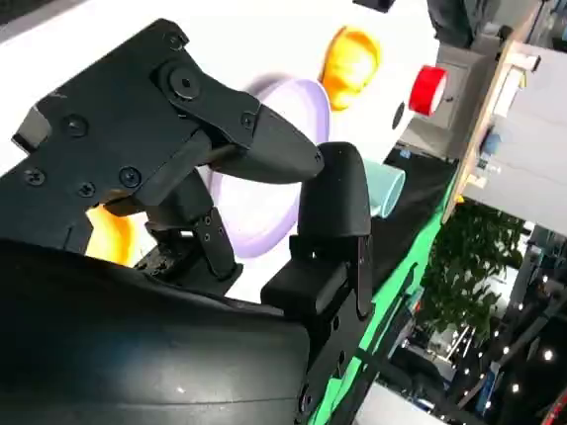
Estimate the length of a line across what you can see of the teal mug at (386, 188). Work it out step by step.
True span: about 8.3 cm
Opposite edges: (383, 163), (390, 213)
Span in the image = sqrt((390 - 383)^2 + (213 - 163)^2) = 50 px
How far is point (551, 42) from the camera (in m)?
2.108
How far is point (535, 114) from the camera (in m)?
2.075
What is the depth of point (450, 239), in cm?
369.8
